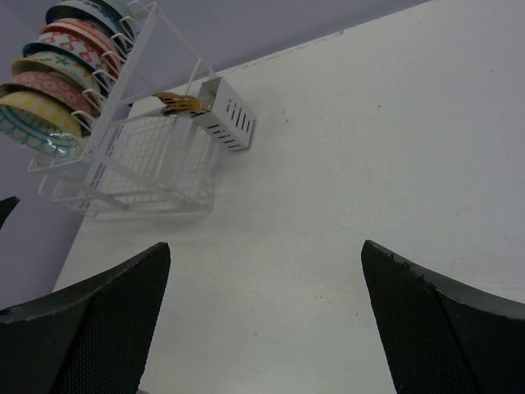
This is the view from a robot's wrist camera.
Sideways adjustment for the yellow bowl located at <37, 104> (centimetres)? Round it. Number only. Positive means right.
-30
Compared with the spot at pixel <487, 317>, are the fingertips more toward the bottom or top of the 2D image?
top
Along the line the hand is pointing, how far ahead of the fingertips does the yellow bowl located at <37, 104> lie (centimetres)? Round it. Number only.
28
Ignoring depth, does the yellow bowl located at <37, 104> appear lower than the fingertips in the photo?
no
